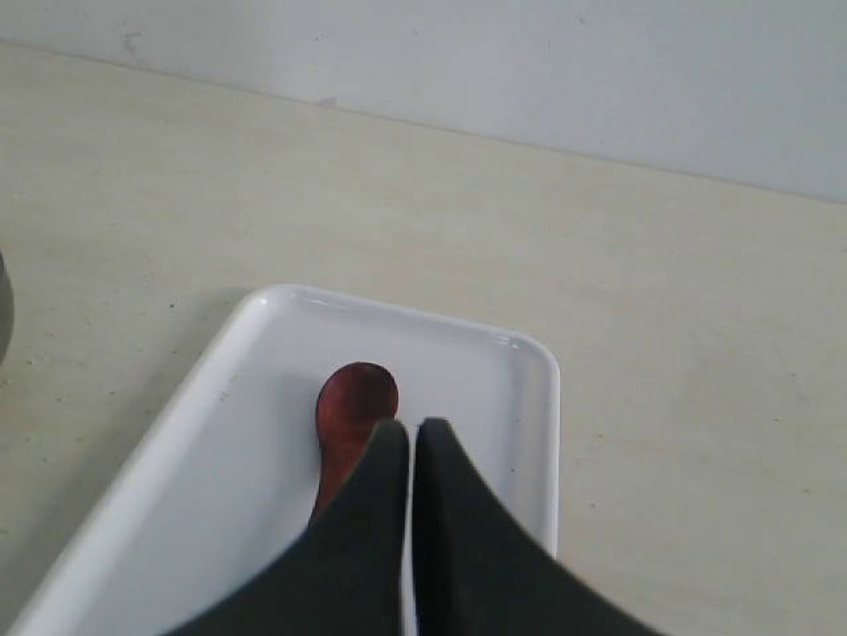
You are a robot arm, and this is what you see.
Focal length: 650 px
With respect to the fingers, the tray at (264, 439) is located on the left.
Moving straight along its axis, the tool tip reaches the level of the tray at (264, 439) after 194 mm.
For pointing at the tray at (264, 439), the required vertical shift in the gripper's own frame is down.
